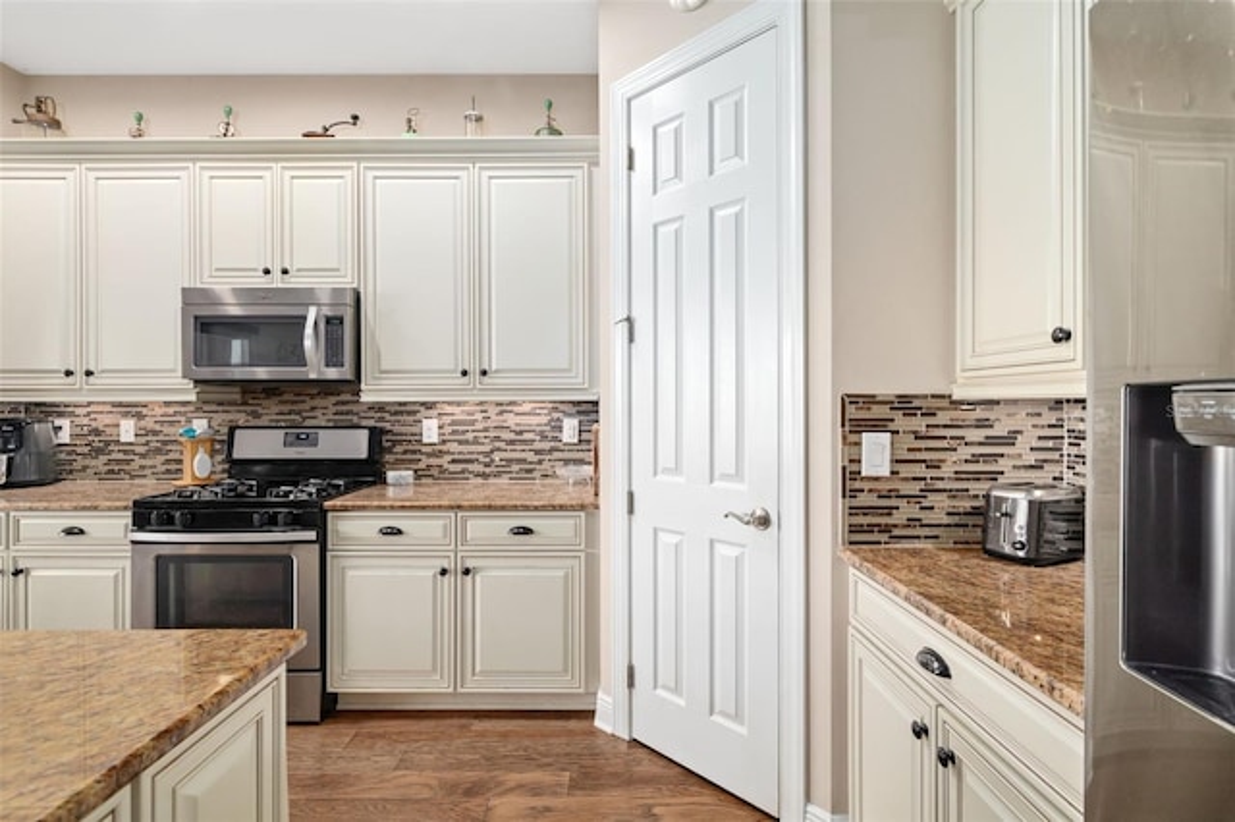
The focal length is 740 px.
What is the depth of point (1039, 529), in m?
1.73
